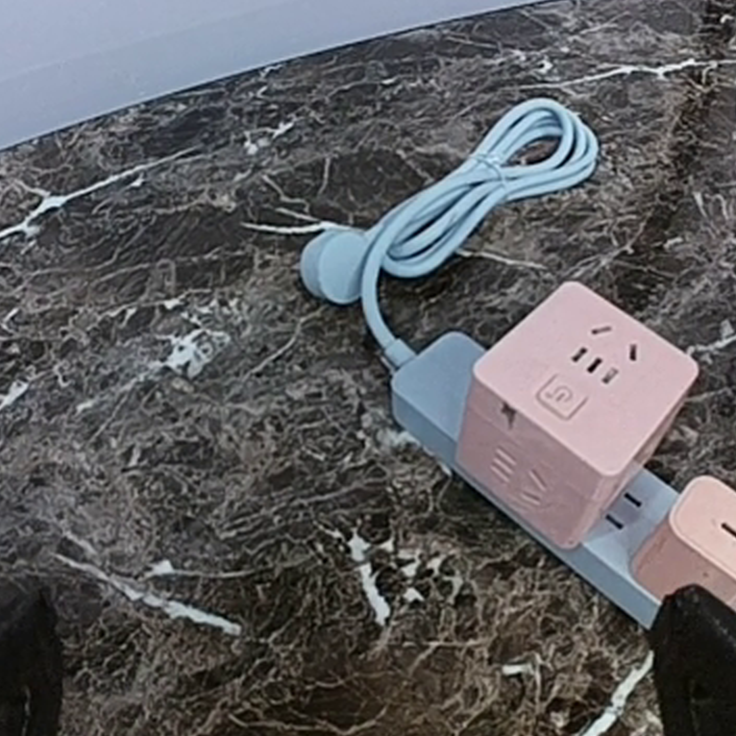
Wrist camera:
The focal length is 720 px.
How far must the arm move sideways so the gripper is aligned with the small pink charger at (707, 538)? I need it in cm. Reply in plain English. The sideways correction needed to align the end effector with the small pink charger at (707, 538) is 10.9 cm right.
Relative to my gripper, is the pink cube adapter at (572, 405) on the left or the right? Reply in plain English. In this image, the pink cube adapter at (572, 405) sits on the gripper's right.
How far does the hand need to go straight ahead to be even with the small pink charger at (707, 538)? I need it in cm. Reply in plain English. Counting only the direction the gripper points, the small pink charger at (707, 538) is ahead of the jaw tips by 8.0 cm.
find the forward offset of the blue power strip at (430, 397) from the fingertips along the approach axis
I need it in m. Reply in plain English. The fingertips would draw even with the blue power strip at (430, 397) after a forward move of 0.177 m.
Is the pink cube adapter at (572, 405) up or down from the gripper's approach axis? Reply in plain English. In the end effector's frame, pointing straight at the pink cube adapter at (572, 405) requires the gripper to move down.
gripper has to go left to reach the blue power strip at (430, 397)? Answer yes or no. No
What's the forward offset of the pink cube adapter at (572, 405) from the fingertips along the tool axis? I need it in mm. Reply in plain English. The approach depth from the fingertips to the pink cube adapter at (572, 405) is about 114 mm.
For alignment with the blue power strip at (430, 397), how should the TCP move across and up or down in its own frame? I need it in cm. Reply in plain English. The sideways and vertical offset from the gripper's axis to the blue power strip at (430, 397) is 2.9 cm right and 7.9 cm down.
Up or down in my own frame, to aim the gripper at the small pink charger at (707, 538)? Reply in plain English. In the tool frame, the vertical direction toward the small pink charger at (707, 538) is down.
